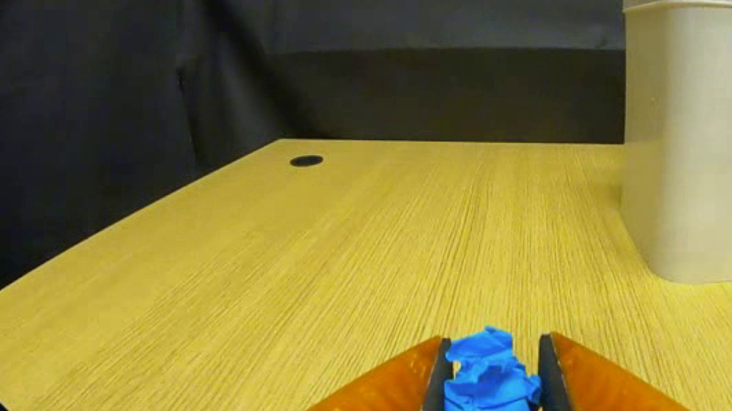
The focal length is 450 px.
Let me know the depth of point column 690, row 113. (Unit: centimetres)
~21.3 cm

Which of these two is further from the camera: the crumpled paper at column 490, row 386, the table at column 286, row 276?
the table

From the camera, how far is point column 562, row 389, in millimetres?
~106 mm

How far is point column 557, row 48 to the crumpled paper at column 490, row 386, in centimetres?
~61.0 cm

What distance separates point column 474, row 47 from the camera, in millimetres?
~623 mm

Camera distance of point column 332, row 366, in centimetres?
~25.1 cm

